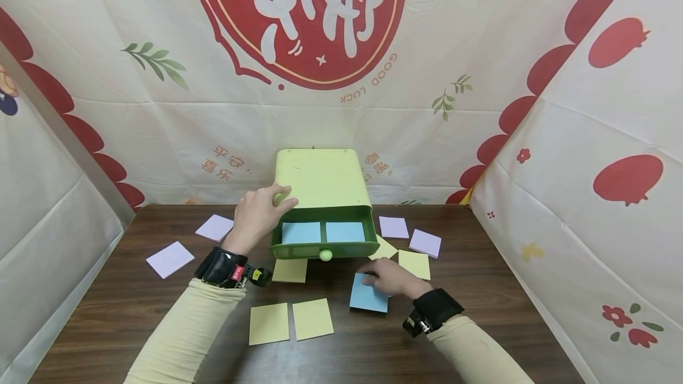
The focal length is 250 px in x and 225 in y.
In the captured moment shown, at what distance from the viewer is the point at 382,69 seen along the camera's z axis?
0.488 metres

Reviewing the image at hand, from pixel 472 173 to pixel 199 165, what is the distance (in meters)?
0.740

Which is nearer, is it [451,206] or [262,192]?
[262,192]

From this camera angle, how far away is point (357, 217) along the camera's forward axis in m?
0.528

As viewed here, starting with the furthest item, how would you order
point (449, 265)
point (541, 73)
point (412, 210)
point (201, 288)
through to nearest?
point (412, 210), point (449, 265), point (541, 73), point (201, 288)

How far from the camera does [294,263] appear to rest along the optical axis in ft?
2.025

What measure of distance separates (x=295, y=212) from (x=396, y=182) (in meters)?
0.349

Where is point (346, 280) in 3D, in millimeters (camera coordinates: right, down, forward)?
(36, 234, 604)

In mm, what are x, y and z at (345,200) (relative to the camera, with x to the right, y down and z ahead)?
(28, 18, 506)

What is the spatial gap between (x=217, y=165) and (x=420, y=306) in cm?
55.8

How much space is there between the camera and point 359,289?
536 mm

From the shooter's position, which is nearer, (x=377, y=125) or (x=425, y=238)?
(x=377, y=125)

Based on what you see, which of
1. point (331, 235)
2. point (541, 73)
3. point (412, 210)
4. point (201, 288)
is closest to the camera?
point (201, 288)

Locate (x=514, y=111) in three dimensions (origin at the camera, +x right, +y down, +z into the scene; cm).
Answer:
(42.0, -20.5, 58.3)

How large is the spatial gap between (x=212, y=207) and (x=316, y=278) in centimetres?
37.6

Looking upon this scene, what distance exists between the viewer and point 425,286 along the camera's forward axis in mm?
454

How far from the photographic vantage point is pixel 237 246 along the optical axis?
1.211ft

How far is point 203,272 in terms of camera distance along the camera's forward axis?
34.5 cm

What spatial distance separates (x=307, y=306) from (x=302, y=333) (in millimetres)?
59

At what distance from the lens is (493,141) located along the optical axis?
2.160 ft

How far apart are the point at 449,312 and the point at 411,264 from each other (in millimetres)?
241

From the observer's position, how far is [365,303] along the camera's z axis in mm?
526

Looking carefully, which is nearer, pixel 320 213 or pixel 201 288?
pixel 201 288
